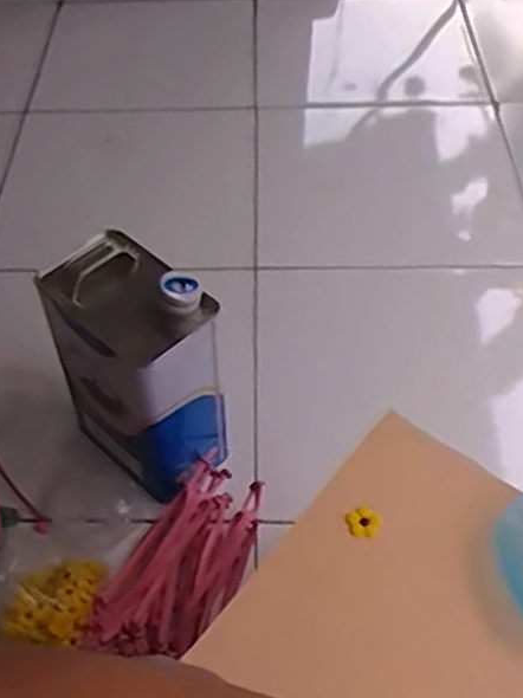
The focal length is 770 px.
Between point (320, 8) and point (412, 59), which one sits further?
point (412, 59)

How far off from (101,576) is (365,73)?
54.71 inches

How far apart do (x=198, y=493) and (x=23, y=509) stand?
0.198 m

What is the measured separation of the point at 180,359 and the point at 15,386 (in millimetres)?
317

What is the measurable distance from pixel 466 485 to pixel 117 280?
37.0 cm

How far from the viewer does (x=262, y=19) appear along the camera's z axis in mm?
1490

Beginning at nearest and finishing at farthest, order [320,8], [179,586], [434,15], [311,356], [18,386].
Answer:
1. [179,586]
2. [18,386]
3. [311,356]
4. [320,8]
5. [434,15]

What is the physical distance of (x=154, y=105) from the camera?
4.157 feet

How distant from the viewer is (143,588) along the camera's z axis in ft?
2.359

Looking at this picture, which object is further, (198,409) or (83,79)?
(83,79)

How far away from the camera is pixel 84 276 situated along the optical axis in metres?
0.708

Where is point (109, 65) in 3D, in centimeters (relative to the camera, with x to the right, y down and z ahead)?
(-24.0, -44.4, 124.0)

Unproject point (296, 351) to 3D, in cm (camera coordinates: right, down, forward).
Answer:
(4.4, 0.5, 99.6)

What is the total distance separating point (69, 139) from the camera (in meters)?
1.265

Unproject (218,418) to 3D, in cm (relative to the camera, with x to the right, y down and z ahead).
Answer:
(-4.6, 7.3, 80.9)

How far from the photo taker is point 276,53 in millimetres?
1576

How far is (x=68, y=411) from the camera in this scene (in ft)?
2.917

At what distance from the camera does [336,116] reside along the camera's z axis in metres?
1.807

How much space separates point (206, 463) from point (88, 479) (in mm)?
127

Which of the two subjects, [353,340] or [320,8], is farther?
[320,8]

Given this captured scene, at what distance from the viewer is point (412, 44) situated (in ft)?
5.859

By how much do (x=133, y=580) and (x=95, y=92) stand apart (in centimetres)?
81.0

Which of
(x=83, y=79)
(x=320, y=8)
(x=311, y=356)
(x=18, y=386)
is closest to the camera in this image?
(x=18, y=386)
